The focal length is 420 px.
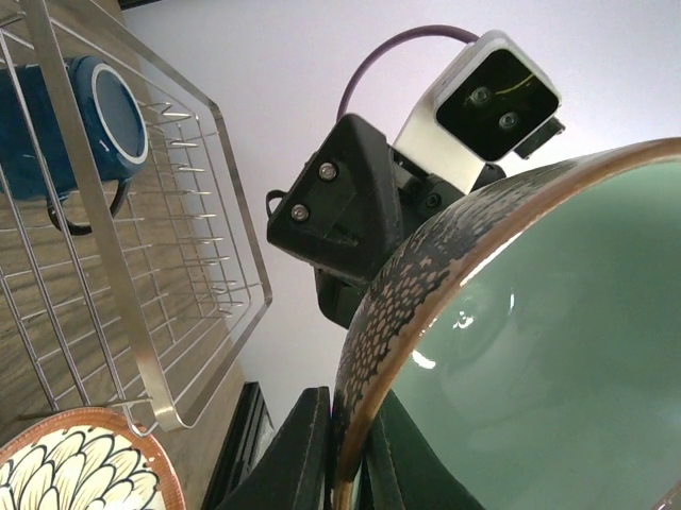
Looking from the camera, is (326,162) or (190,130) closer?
(326,162)

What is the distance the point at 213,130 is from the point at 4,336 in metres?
0.45

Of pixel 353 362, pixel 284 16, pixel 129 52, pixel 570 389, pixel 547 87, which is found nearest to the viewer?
pixel 353 362

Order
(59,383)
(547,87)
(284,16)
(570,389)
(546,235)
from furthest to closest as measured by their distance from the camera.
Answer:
(284,16) > (59,383) > (547,87) > (570,389) > (546,235)

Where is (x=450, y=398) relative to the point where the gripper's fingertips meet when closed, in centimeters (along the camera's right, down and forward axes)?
(3.2, 0.9, 3.4)

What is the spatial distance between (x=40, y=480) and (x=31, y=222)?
0.674ft

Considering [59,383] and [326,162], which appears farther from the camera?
[59,383]

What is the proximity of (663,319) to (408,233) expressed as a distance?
0.363ft

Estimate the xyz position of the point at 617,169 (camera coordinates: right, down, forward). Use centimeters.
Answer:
(4.3, -1.4, 6.5)

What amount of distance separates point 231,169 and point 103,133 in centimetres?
37.1

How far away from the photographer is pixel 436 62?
726mm

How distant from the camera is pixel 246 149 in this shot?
2.429ft

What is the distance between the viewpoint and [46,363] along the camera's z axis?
31.7 cm

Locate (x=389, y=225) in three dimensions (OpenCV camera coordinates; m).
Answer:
(0.014, -0.011, 0.134)

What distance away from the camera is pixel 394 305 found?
0.07m

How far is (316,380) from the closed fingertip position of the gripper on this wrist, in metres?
0.80

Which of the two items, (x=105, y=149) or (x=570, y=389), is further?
(x=105, y=149)

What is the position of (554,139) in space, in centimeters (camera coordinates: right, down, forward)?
(38.9, -22.1, 76.7)

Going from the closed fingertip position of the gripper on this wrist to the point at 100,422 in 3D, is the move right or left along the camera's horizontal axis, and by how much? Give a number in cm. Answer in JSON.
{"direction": "left", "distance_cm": 15.8}

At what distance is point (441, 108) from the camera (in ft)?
0.62

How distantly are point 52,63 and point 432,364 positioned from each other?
0.874 ft

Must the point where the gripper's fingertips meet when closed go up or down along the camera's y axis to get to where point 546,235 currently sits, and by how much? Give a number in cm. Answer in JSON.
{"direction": "up", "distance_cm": 4.1}

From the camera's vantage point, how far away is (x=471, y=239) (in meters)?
0.07

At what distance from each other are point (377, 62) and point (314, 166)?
62.3 centimetres

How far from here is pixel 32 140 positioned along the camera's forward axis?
9.75 inches

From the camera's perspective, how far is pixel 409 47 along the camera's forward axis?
28.23 inches

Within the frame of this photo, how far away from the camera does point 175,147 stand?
64.1cm
